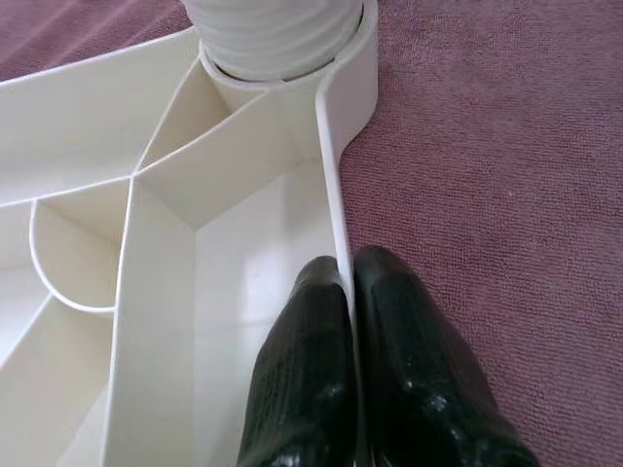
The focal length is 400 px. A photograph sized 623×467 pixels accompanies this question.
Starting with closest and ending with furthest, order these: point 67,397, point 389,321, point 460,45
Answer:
point 389,321, point 67,397, point 460,45

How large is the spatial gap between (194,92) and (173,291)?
70mm

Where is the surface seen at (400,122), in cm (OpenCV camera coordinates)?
(3.1, -3.9, 14.0)

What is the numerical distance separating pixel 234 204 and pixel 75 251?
2.19 inches

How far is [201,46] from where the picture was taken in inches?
5.33

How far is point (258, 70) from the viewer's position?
0.369 feet

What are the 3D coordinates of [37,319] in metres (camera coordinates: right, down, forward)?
(-0.084, 0.027, 0.120)

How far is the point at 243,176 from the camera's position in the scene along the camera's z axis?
0.466ft

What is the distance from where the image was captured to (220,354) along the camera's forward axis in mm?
125

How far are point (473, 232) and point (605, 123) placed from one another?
56 mm

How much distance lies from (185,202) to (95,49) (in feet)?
0.45

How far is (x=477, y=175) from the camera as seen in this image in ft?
0.41

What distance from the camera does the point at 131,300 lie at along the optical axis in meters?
0.11

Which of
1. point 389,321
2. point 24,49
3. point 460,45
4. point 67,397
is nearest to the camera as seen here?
point 389,321

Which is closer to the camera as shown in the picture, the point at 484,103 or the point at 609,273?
the point at 609,273

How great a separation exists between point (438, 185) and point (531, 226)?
0.03m

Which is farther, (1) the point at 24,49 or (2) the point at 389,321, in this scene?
(1) the point at 24,49

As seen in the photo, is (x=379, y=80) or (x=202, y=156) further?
(x=379, y=80)

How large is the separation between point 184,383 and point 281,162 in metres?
0.08

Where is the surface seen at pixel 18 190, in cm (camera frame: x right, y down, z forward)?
(-13.9, -2.0, 18.5)

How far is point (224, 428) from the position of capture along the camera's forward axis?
0.11 m

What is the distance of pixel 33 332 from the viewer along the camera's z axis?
0.387ft

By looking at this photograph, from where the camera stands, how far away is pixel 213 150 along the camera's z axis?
13.0 cm
